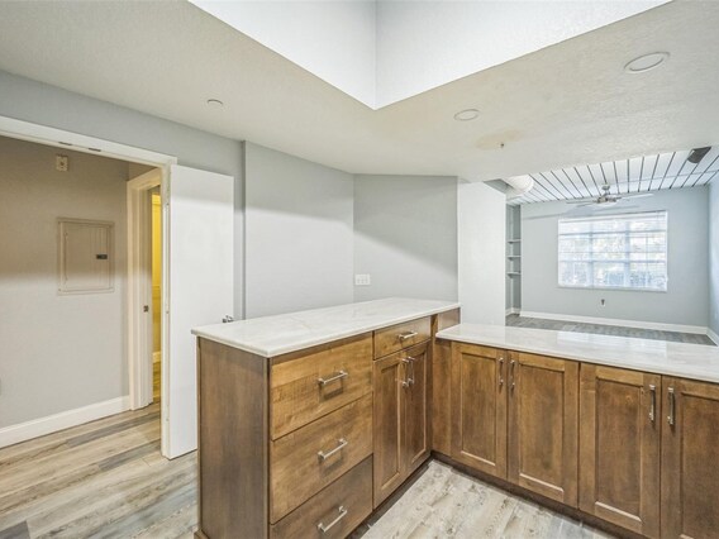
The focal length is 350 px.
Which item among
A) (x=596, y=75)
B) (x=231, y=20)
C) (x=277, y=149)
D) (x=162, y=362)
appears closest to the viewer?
(x=231, y=20)

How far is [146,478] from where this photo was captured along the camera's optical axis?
7.31 feet

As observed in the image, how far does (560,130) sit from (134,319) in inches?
152

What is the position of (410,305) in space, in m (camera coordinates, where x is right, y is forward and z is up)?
(0.37, 2.49, -0.26)

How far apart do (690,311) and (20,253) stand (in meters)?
9.72

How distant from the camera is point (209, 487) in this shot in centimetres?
160

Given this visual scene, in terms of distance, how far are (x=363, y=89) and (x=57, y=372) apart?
3232mm

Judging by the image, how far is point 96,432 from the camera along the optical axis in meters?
2.82

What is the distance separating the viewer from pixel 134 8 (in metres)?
1.31

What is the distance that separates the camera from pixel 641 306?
276 inches

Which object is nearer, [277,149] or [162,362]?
[162,362]

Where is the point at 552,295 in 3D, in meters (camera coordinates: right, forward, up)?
(4.48, 8.00, -0.60)

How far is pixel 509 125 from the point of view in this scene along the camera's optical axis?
2.35 meters

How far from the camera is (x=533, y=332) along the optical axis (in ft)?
7.49

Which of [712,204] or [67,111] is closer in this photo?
[67,111]

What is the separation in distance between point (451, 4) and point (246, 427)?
2.21 m

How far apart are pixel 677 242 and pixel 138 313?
8.88 meters

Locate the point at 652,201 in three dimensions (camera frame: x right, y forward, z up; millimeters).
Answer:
(5821, 6839, 1346)

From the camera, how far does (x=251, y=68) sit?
171cm

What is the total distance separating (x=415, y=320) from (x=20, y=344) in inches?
118

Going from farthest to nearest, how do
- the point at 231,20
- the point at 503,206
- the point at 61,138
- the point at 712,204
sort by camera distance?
the point at 712,204 > the point at 503,206 > the point at 61,138 > the point at 231,20

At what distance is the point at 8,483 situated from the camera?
7.11ft

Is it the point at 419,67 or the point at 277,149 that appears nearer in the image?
the point at 419,67
